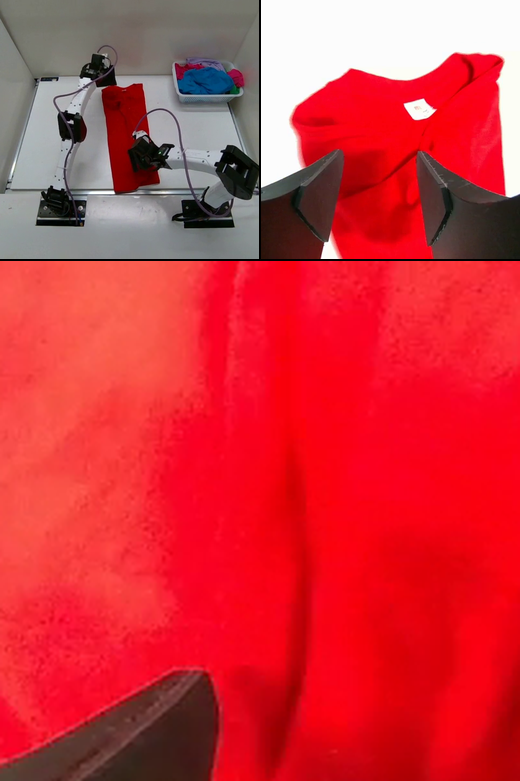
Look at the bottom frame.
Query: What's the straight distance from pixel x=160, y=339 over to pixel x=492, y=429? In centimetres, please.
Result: 5.3 cm.
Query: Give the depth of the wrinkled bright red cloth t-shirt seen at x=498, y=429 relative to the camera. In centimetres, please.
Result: 14.8 cm.
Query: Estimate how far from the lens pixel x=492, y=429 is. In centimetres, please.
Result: 14.8 cm.
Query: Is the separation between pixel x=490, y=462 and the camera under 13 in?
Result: Yep.
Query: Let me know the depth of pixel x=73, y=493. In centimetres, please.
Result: 17.9 cm.
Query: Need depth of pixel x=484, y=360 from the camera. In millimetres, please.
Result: 146 mm.
